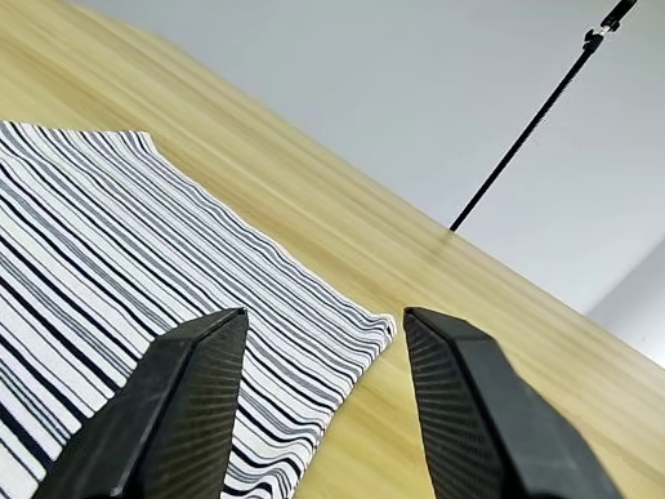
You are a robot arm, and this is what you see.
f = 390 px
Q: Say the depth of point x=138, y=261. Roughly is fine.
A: ~23 cm.
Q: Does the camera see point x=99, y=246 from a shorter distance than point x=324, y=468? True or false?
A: False.
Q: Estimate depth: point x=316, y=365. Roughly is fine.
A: ~23 cm.
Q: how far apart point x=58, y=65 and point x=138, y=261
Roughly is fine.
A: ~35 cm.
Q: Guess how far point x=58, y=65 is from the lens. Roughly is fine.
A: ~44 cm.
